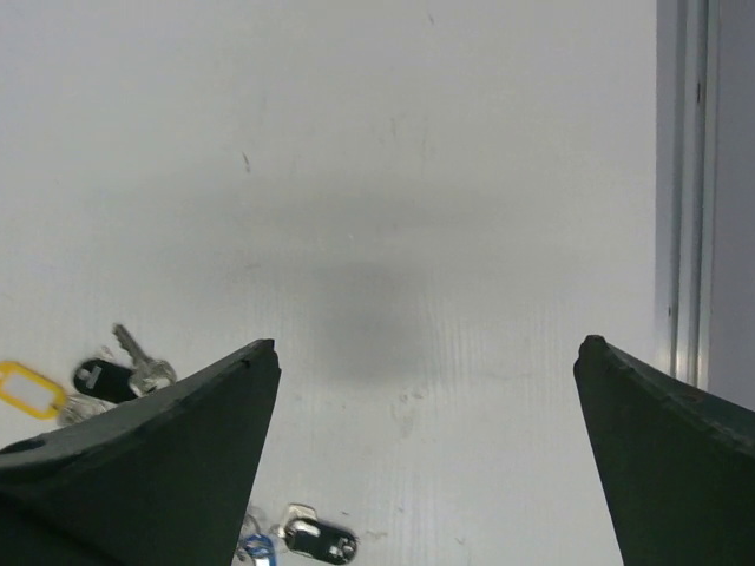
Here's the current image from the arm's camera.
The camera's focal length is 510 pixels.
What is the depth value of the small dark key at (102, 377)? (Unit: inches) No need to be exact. Relative to the camera, the small dark key at (102, 377) sits at a depth of 13 in.
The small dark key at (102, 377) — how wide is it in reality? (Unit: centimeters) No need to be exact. Edge to edge, the small dark key at (102, 377) spans 2 cm.
